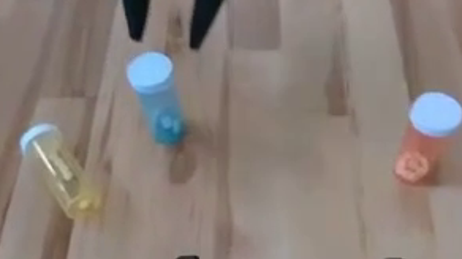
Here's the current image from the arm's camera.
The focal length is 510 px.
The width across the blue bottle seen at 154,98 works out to 22 millimeters.
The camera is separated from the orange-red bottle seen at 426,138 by 275 millimeters.
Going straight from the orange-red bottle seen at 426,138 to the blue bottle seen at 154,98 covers 155 millimeters.
